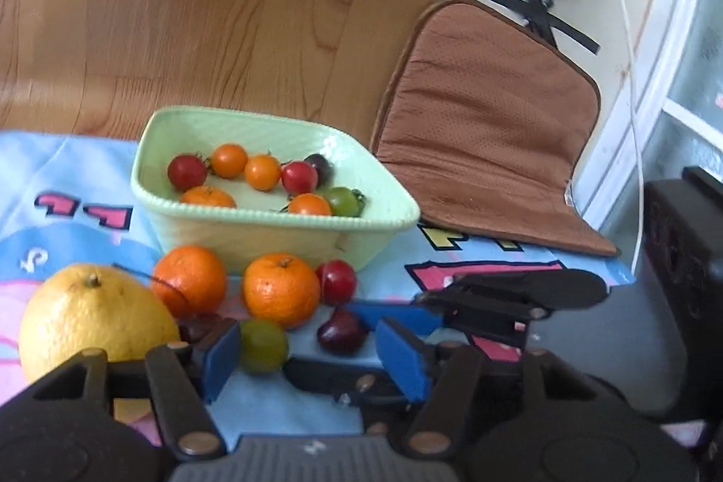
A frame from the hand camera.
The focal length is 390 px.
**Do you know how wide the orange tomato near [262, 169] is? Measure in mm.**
About 25 mm.

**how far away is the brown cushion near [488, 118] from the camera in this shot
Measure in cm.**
The depth is 38.7 cm.

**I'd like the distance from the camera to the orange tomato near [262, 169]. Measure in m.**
Estimated at 0.262 m.

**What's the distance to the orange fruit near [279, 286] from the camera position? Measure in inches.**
6.4 in, roughly.

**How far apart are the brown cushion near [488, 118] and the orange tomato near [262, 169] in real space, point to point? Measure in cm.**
About 27.2 cm, straight-line.

